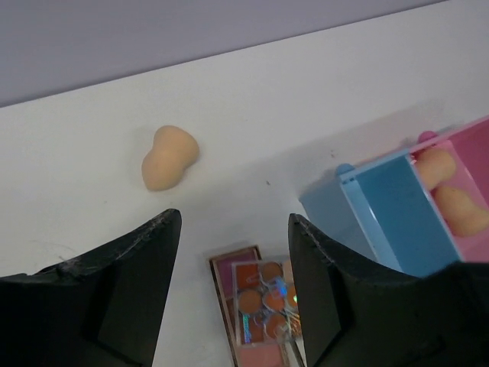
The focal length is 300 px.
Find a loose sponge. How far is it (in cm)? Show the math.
Position in the image: (170, 157)
Edges: (156, 191), (183, 130)
Size in pixels = √((183 - 156)² + (191 - 130)²) = 67 px
Actual size ≈ 5.6 cm
Depth = focal length × actual size / size in pixels = 300 × 5.6 / 67 = 25.1 cm
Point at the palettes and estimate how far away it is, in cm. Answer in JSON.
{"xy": [260, 306], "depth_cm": 24.0}
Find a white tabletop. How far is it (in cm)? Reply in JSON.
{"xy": [92, 115], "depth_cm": 26.1}
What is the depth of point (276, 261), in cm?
26.0
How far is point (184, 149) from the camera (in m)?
0.24
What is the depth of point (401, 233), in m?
0.28
